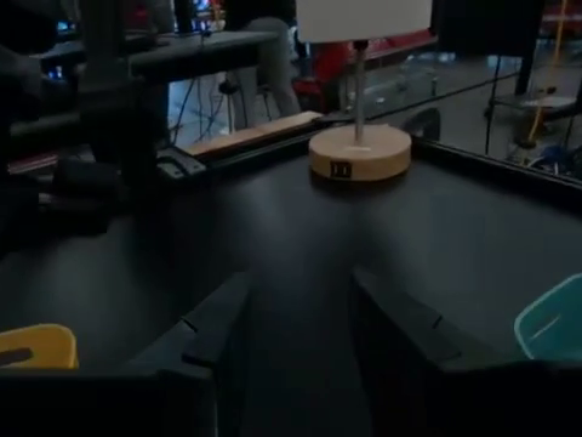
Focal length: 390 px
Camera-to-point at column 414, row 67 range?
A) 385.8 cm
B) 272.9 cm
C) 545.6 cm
A
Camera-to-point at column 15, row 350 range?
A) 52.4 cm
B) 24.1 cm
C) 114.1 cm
B
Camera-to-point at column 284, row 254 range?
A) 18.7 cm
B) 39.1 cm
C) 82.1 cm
B
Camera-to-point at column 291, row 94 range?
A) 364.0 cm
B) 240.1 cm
B
